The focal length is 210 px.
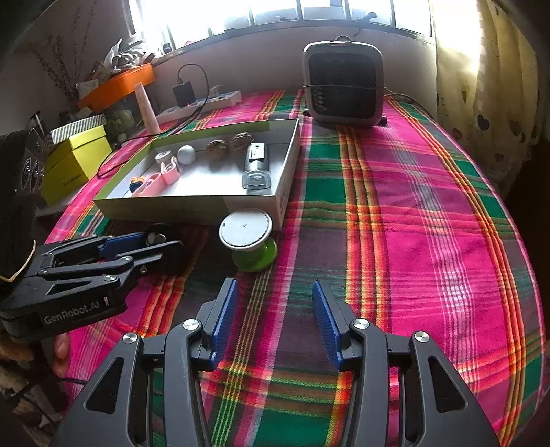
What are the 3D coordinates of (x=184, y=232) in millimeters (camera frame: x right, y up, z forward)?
(-81, -2, 181)

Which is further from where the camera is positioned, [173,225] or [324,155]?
[324,155]

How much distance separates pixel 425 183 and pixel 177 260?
0.241 metres

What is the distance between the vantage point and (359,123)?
0.857ft

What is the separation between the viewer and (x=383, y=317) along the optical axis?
0.108 meters

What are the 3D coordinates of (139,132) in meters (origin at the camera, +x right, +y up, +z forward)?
(-0.418, 0.304, 0.511)

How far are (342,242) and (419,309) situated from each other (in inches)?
2.94

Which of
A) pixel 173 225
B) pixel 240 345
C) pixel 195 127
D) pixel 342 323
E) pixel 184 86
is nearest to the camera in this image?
pixel 342 323

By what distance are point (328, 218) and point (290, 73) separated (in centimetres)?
54.5

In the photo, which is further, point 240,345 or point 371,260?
point 371,260

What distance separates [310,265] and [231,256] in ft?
0.193

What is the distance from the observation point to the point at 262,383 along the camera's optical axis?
0.095 metres

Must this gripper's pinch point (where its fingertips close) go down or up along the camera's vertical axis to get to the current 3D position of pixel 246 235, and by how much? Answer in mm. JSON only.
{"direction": "up", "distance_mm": 34}

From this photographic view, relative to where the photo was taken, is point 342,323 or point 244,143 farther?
point 244,143

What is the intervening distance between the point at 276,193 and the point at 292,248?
4.1 centimetres

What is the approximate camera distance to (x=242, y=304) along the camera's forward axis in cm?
13.0

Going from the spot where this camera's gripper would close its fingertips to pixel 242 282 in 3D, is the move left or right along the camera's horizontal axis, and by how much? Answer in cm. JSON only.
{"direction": "left", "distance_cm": 2.2}

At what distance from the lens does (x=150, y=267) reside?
11.7 centimetres

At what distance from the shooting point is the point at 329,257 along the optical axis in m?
0.143

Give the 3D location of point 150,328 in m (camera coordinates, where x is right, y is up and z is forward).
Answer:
(-0.090, -0.071, 0.124)

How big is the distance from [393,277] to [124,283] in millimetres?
162

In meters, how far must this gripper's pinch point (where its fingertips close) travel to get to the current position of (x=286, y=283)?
0.010

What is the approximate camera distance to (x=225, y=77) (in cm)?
51.6

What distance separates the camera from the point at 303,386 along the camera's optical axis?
9.1 centimetres

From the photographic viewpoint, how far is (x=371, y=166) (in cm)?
20.2

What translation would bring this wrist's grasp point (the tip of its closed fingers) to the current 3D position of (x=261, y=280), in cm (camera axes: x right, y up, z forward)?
(-0.9, 0.3, 1.1)

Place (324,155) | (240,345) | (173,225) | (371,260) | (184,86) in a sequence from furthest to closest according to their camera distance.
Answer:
(184,86) > (324,155) > (173,225) > (371,260) > (240,345)
